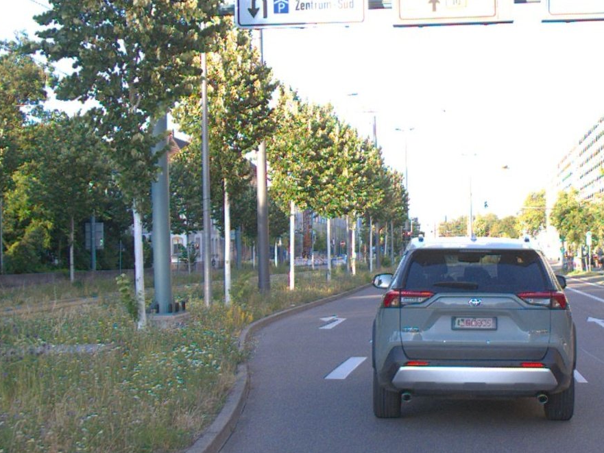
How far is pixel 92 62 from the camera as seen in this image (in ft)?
56.5

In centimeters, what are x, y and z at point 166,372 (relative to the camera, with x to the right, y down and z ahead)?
(-132, 137, 1105)

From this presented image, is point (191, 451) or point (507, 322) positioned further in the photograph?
point (507, 322)

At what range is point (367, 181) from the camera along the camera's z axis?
56.8 meters

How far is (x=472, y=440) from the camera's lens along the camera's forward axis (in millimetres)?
9199

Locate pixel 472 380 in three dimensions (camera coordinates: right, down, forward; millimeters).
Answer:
(1351, 1169, 8716)

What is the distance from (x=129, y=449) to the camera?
26.2ft

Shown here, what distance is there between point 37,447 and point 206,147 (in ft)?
55.2

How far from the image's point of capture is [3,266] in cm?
6938

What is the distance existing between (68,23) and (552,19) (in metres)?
8.38

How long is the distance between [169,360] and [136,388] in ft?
8.19

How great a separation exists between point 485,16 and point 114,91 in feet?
22.4

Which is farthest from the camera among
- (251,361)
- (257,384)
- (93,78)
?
(93,78)

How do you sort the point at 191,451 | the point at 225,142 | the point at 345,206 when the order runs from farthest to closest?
the point at 345,206
the point at 225,142
the point at 191,451

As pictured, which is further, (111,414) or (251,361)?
(251,361)

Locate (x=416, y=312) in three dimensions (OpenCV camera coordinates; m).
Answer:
(0.92, 0.66, 8.87)

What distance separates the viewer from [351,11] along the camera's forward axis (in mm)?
20139

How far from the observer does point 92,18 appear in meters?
17.3

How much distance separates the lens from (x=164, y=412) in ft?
28.2

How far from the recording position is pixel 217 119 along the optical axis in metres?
27.2

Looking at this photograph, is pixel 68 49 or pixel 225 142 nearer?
pixel 68 49

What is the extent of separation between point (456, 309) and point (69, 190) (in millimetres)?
41237

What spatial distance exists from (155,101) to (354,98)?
1401 inches
